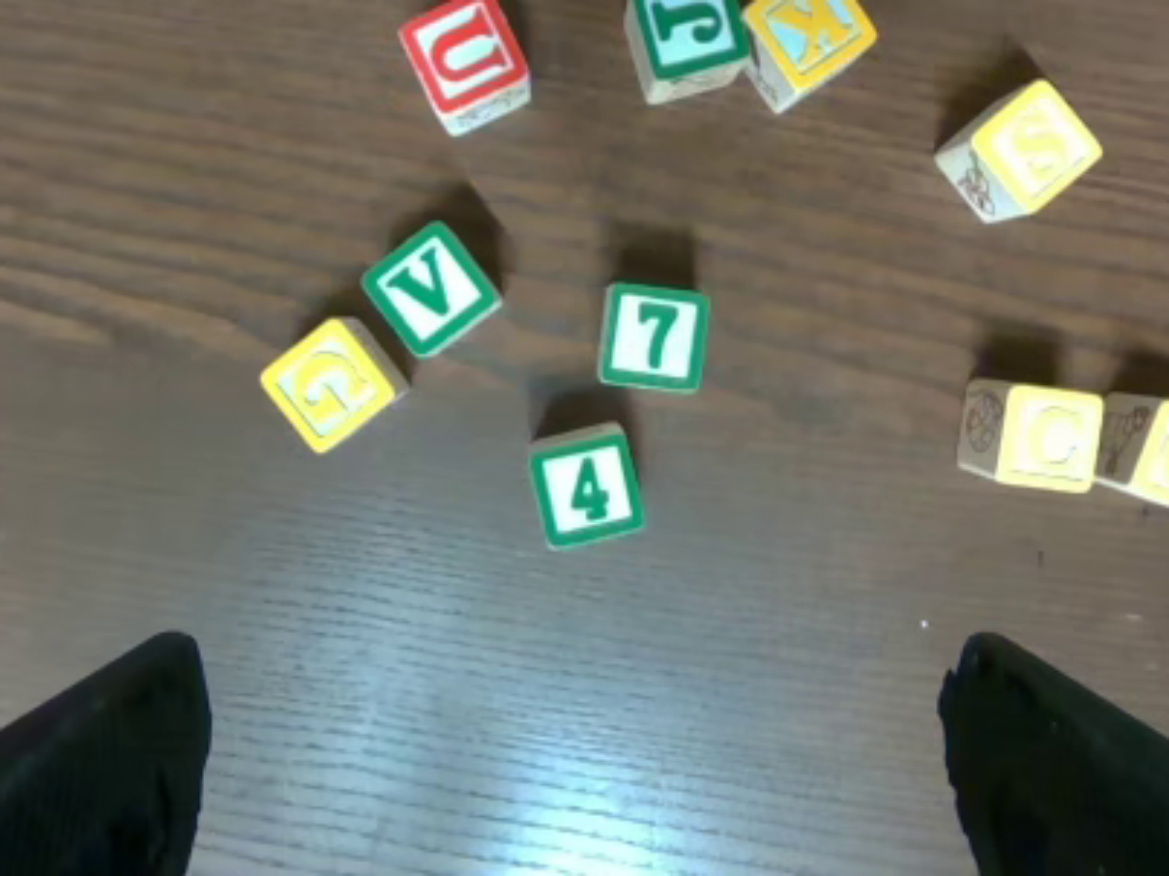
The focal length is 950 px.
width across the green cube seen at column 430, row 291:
0.032 metres
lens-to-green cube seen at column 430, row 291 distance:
0.279 metres
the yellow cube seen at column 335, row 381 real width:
0.033 metres
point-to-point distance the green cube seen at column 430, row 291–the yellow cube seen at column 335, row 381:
0.039 metres
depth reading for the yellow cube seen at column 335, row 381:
0.280 metres
